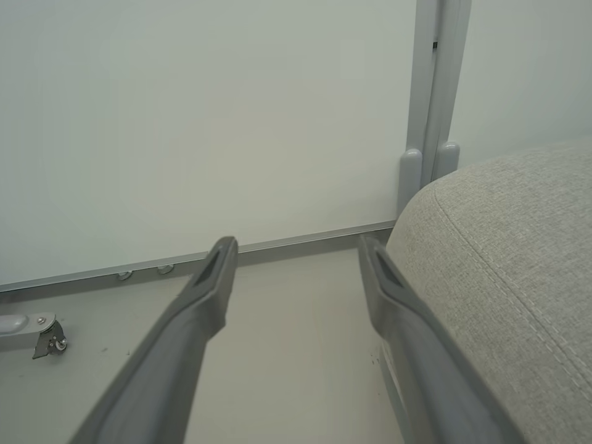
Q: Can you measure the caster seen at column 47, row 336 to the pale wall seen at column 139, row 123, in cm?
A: That's roughly 41.8 cm.
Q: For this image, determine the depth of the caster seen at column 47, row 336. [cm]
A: 51.2 cm, roughly.
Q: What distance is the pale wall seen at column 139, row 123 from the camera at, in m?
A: That's 0.438 m.
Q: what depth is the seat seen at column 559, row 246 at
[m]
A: 0.177 m, roughly.
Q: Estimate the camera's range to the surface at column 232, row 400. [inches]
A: That's 17.2 in.
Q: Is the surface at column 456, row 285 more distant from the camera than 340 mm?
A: No.
